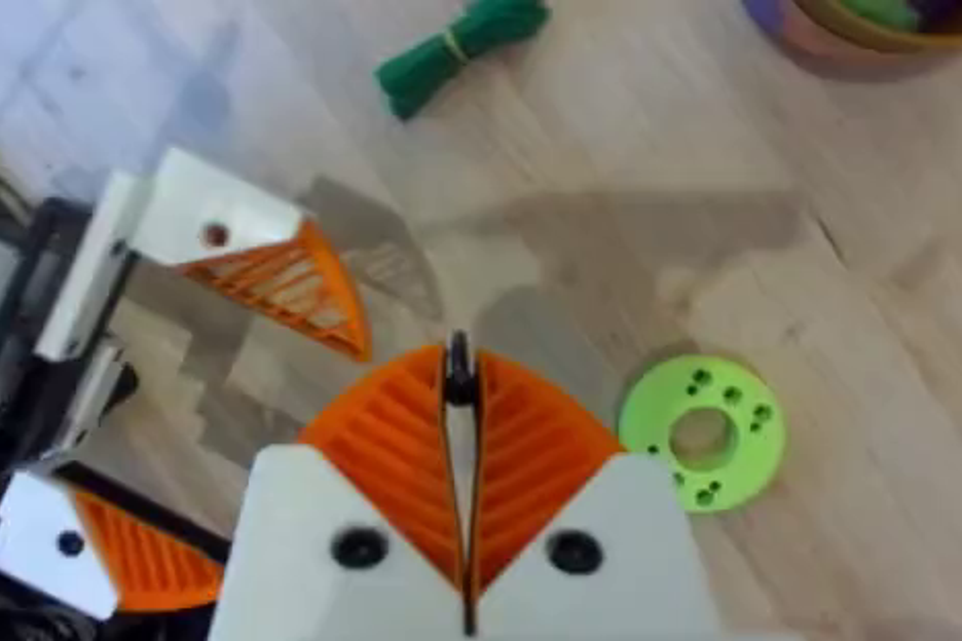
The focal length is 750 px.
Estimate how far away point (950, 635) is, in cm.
44.6
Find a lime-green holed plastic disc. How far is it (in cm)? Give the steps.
Pixel: (695, 381)
Edge pixels: (651, 370), (766, 488)
Size in the image = √((766 - 651)² + (488 - 370)²) = 165 px
Real size ≈ 9.3 cm
Depth = focal length × real size / size in the image = 750 × 9.3 / 165 = 42.3 cm
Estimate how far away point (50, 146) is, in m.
0.450
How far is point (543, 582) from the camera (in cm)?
12.9
